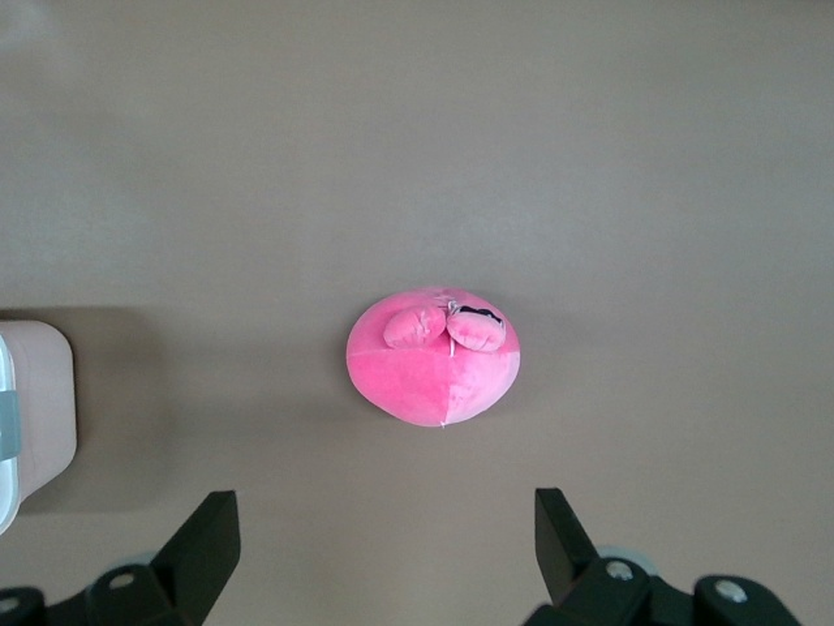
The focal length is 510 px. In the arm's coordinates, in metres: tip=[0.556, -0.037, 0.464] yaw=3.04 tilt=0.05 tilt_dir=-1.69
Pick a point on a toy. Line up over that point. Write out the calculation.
Toy: at (433, 356)
Going straight down, the gripper lands at: (405, 354)
Offset right in the image ≈ 0.026 m
Offset up in the image ≈ -0.001 m
Image right, in the arm's axes = (cos(yaw), sin(yaw)) = (cos(3.04), sin(3.04)) = (-0.995, 0.101)
Image up, in the arm's axes = (-sin(yaw), cos(yaw)) = (-0.101, -0.995)
Move = offset right * image right + offset up * image up = 0.026 * (-0.995, 0.101) + (-0.001) * (-0.101, -0.995) = (-0.026, 0.004) m
Target = tip + move = (0.556, -0.037) + (-0.026, 0.004) = (0.530, -0.033) m
Distance to move = sqrt((-0.026)^2 + 0.004^2) = 0.026 m
Lined up before moving (within 0.02 m)? 0.026 >= 0.02, so no
